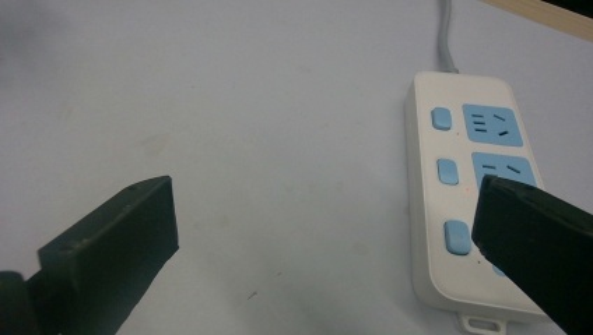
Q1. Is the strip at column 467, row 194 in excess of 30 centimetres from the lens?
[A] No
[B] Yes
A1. [A]

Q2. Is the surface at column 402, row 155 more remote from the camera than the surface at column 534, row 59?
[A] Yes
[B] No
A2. [B]

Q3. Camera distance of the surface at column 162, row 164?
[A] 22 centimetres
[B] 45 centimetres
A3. [A]

